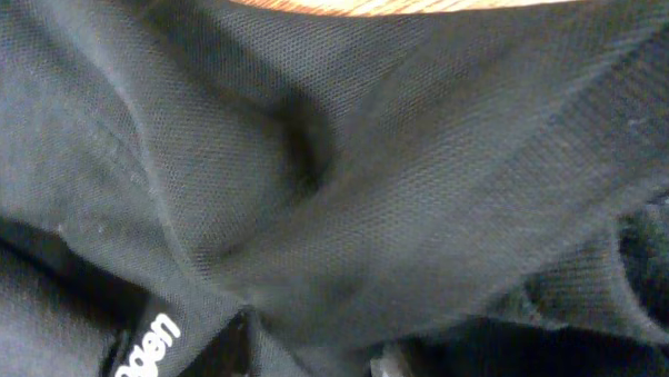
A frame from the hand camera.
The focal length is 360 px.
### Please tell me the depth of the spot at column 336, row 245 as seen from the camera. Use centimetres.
7.8 cm

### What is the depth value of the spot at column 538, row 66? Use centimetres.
6.5 cm

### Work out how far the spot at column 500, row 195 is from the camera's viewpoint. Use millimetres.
67 mm

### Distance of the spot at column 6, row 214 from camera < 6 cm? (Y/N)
N

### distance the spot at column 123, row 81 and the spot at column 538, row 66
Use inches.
3.9 in

